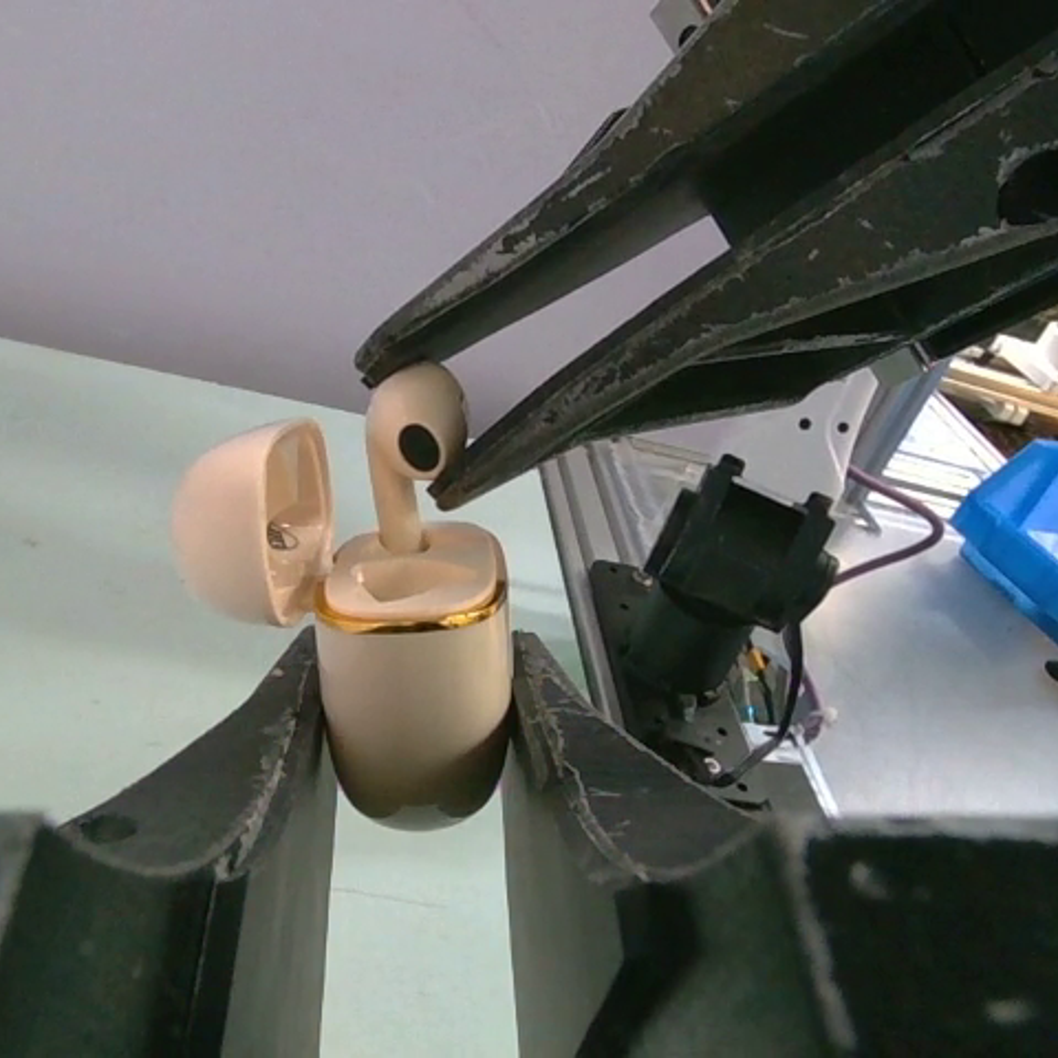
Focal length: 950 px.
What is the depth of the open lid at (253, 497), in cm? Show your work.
Real size ≈ 2.2 cm
Edge pixels: (253, 430), (253, 622)
Apparent size = 622 - 430 = 192 px
Depth = focal length · real size / apparent size = 950 · 2.2 / 192 = 10.9 cm
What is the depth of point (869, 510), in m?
0.850
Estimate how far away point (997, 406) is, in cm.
126.0
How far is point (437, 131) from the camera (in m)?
0.687
